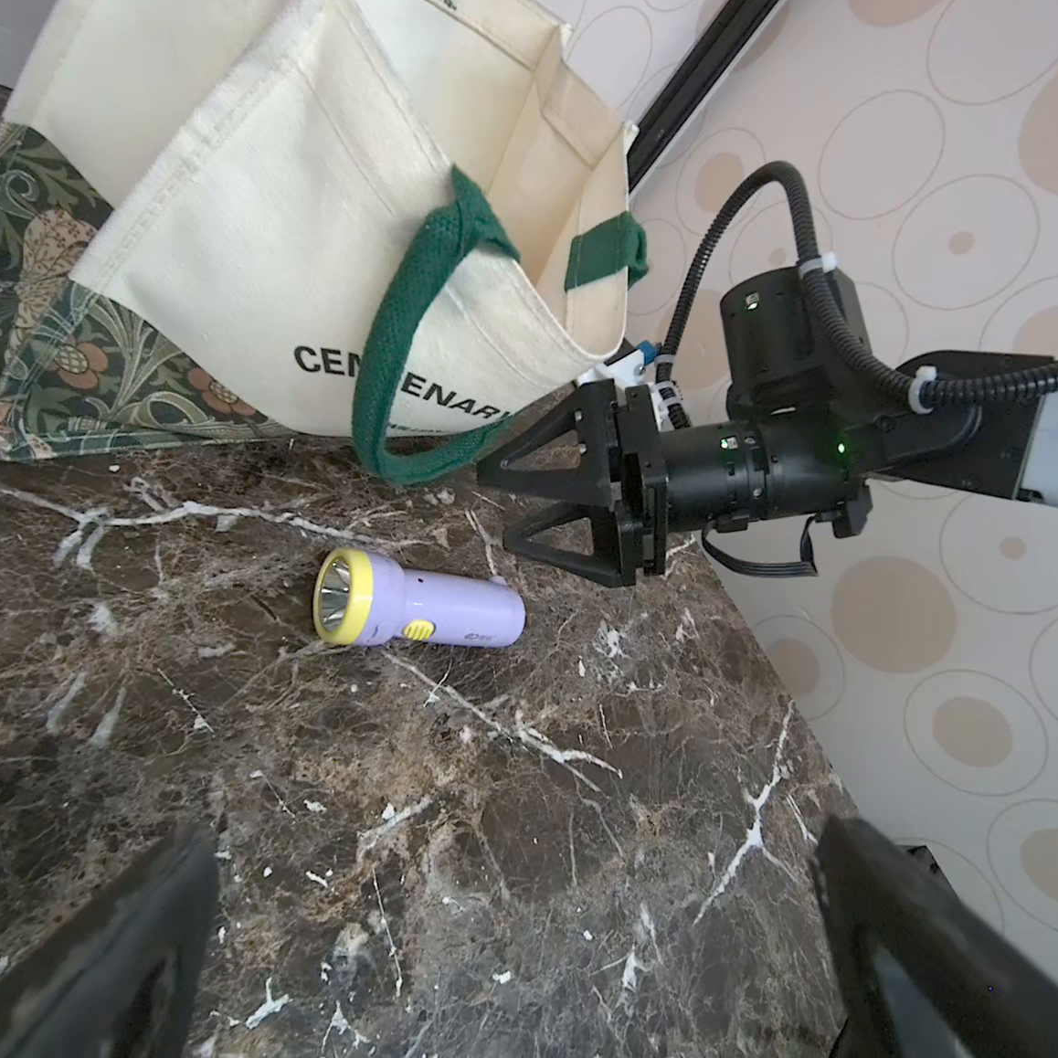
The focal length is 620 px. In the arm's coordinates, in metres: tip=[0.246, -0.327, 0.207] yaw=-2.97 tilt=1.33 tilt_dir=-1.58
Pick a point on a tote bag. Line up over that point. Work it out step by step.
Tote bag: at (292, 227)
Where the gripper would land: (158, 1032)
Error right in the picture ~ -0.074 m, ignoring height (the point only appears right of the landing spot because of the viewpoint)
Error up in the picture ~ 0.194 m
Picture right, in the arm's axes = (cos(yaw), sin(yaw)) = (cos(-2.97), sin(-2.97)) = (-0.985, -0.171)
Picture up, in the arm's axes = (-sin(yaw), cos(yaw)) = (0.171, -0.985)
Move = error right * picture right + error up * picture up = -0.074 * (-0.985, -0.171) + 0.194 * (0.171, -0.985) = (0.106, -0.178) m
Target = tip + move = (0.246, -0.327) + (0.106, -0.178) = (0.352, -0.505) m
Distance to move = sqrt(0.106**2 + (-0.178)**2) = 0.207 m
Lined up to begin with (within 0.02 m)? 0.207 >= 0.02, so no
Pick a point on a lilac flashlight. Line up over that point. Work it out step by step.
Lilac flashlight: at (420, 613)
Where the gripper would land: (158, 1032)
Error right in the picture ~ 0.057 m
Error up in the picture ~ 0.163 m
Picture right, in the arm's axes = (cos(yaw), sin(yaw)) = (cos(-2.97), sin(-2.97)) = (-0.985, -0.171)
Picture up, in the arm's axes = (-sin(yaw), cos(yaw)) = (0.171, -0.985)
Move = error right * picture right + error up * picture up = 0.057 * (-0.985, -0.171) + 0.163 * (0.171, -0.985) = (-0.028, -0.170) m
Target = tip + move = (0.246, -0.327) + (-0.028, -0.170) = (0.218, -0.497) m
Distance to move = sqrt((-0.028)**2 + (-0.170)**2) = 0.172 m
Lined up to begin with (within 0.02 m)? 0.172 >= 0.02, so no
